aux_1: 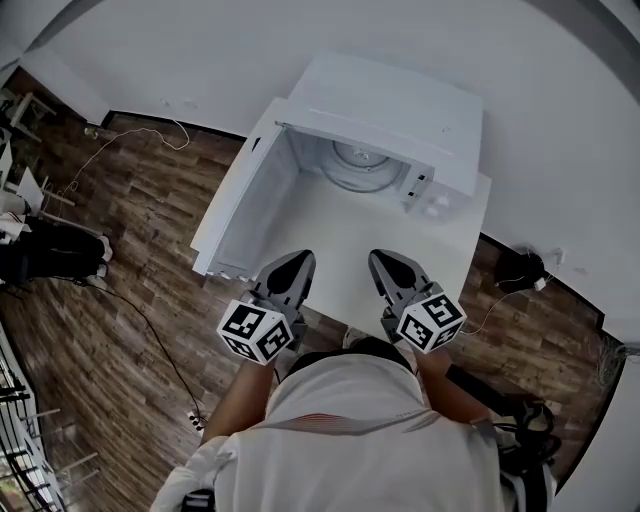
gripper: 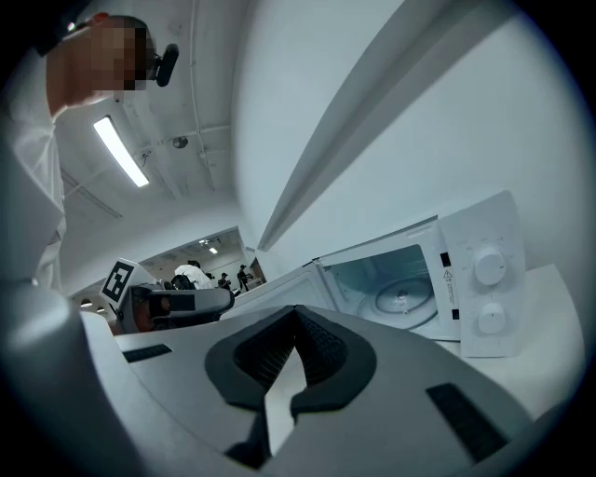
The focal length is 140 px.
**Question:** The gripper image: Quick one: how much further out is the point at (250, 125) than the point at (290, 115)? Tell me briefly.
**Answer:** Around 45.8 centimeters deeper.

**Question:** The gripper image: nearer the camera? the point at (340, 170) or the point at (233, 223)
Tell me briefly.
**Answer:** It's the point at (340, 170).

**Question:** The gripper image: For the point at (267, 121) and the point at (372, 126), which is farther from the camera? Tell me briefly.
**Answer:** I'd go with the point at (267, 121).

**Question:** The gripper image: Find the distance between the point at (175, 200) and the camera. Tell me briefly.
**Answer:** It's about 252.7 centimeters away.

